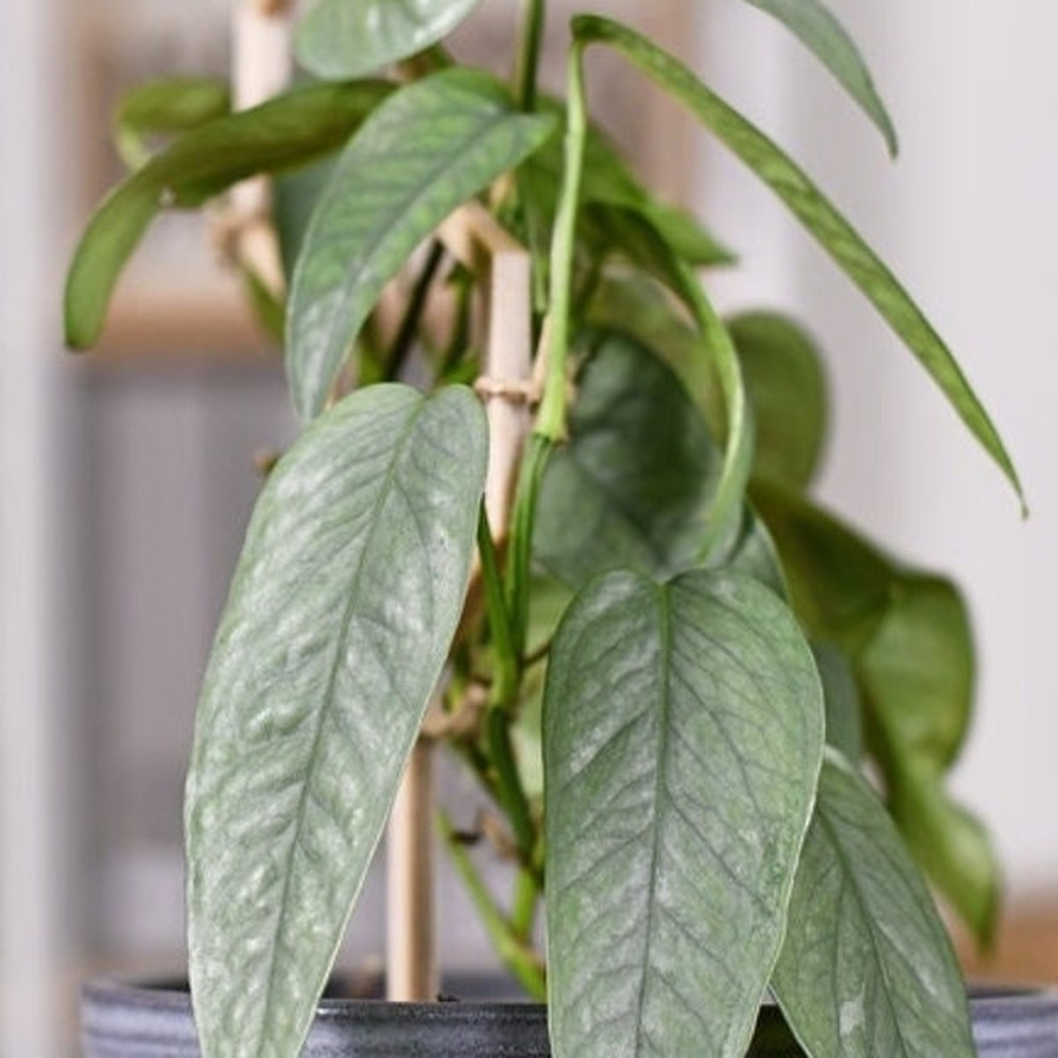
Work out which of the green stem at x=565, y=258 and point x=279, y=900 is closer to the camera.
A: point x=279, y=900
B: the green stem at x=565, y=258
A
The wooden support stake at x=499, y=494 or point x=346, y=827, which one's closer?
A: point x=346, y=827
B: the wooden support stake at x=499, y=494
A
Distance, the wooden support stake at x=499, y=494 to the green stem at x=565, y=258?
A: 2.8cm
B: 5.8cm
B
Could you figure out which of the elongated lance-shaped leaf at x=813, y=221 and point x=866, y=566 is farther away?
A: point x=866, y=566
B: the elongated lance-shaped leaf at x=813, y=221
A
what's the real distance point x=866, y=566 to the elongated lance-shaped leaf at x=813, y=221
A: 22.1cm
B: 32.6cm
A
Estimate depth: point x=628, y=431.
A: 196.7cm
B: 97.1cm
B
